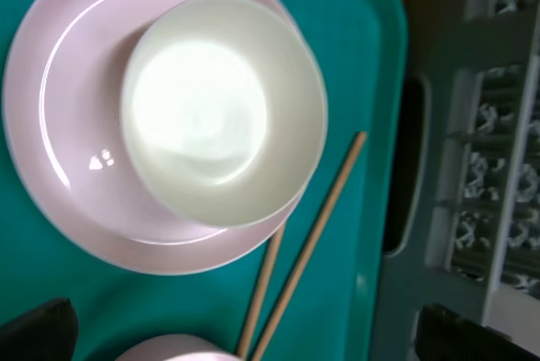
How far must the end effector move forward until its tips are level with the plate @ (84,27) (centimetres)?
13.5 centimetres
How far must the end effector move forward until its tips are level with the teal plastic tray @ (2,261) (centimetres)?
8.4 centimetres
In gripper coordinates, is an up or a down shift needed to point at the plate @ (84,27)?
up
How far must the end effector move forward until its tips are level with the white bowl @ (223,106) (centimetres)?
16.2 centimetres
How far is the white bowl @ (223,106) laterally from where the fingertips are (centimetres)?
left: 1.5 centimetres
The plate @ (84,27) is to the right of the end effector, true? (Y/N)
N
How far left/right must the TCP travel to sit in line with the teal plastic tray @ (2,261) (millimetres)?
left: 131 millimetres
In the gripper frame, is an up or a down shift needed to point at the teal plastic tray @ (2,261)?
down
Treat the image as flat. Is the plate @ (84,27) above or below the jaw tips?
above
